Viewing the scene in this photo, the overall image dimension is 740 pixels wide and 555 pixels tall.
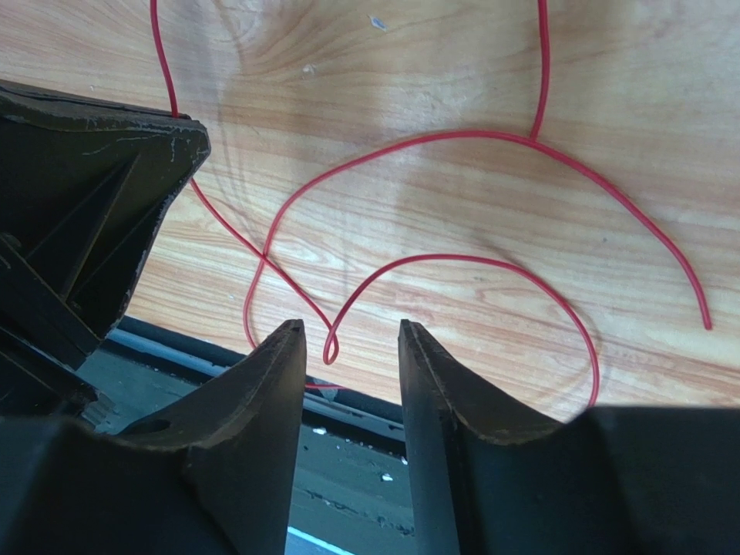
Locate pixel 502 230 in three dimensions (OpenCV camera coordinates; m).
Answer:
(0.043, -0.015, 0.162)

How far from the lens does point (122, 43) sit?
0.176 meters

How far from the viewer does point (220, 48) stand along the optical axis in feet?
0.534

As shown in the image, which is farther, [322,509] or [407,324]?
[322,509]

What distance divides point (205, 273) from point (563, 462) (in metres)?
0.213

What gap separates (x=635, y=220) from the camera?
0.144m

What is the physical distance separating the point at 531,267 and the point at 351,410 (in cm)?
14.1

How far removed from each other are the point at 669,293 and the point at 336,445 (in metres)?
0.182

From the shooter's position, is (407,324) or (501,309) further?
(501,309)

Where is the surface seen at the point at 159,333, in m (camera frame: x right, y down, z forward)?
(-0.127, 0.034, 0.293)

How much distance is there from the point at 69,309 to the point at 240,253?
100 millimetres

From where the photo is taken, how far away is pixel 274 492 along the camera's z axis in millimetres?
100

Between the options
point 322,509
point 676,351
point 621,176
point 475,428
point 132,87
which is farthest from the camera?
point 322,509

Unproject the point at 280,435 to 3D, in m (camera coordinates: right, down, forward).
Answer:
(-0.020, 0.035, 0.108)

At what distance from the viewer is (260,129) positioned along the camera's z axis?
175 millimetres

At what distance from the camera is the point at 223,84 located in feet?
0.558

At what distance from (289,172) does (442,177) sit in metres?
0.057

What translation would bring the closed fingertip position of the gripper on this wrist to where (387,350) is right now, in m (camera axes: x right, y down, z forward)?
(0.013, 0.015, 0.065)

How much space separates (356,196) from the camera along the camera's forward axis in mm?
176

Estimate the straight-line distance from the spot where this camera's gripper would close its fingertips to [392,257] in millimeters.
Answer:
45

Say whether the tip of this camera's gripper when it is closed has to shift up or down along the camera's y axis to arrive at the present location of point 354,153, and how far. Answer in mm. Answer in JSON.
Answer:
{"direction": "up", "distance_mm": 58}

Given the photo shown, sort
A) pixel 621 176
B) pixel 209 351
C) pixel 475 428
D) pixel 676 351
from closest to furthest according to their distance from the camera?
1. pixel 475 428
2. pixel 621 176
3. pixel 676 351
4. pixel 209 351

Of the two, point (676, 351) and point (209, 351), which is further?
point (209, 351)

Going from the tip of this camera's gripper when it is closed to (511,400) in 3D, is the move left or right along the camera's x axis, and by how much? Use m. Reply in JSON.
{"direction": "right", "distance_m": 0.031}

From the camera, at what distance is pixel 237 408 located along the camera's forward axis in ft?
0.272

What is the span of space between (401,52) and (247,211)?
90mm

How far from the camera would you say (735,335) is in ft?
0.501
